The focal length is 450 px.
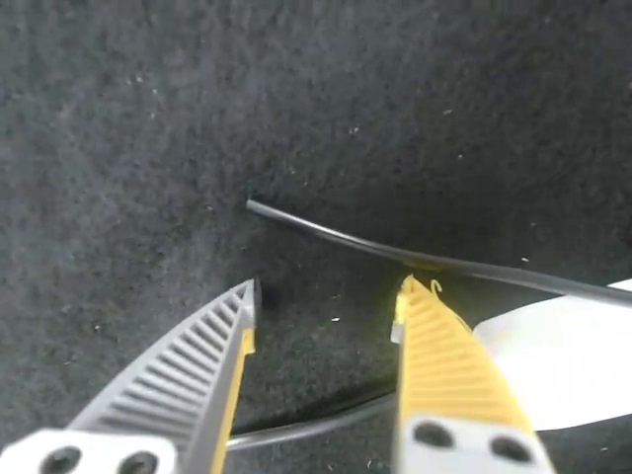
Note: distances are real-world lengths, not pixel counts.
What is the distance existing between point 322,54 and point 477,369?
0.072 meters

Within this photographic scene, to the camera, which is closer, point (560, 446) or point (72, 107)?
point (72, 107)

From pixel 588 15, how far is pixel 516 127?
0.088 ft

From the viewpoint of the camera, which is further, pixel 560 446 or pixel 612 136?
pixel 560 446

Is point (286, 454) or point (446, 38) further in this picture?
point (286, 454)

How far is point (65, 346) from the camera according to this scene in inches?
4.85

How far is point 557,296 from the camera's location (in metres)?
0.122

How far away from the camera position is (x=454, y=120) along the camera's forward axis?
4.10 inches

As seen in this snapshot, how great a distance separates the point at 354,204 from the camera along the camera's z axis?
11.1 cm

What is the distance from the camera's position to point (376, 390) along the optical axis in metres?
0.132

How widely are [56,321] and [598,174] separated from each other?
0.143m

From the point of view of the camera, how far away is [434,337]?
3.79 inches

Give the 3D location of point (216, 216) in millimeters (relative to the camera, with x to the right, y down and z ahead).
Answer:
(-22, -4, 110)

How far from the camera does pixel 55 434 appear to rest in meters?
0.071

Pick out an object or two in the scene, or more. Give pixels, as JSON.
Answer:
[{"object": "thin black cable", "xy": [336, 236]}]

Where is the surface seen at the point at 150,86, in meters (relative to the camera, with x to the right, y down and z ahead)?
(-0.033, -0.032, 0.098)

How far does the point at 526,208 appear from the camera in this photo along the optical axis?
4.43 inches

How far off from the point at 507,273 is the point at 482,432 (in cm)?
5.7
